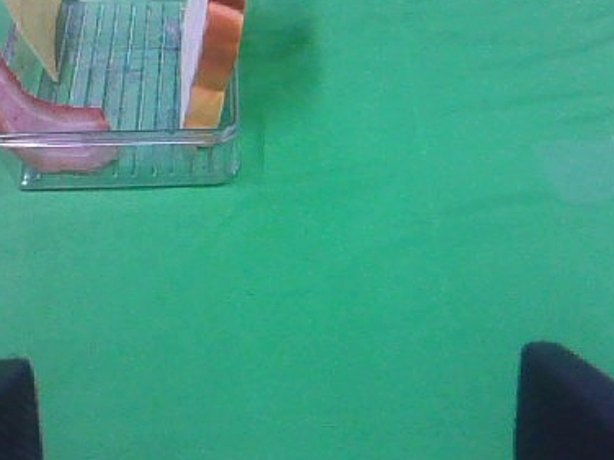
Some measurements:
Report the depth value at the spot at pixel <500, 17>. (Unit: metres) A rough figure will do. 0.57 metres
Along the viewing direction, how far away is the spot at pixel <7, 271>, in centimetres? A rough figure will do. 42 centimetres
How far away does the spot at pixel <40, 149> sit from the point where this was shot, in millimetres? 440 millimetres
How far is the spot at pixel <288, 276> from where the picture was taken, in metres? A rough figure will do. 0.43 metres
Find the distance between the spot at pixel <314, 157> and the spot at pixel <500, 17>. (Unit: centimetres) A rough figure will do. 19 centimetres
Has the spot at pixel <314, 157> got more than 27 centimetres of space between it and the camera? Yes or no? Yes
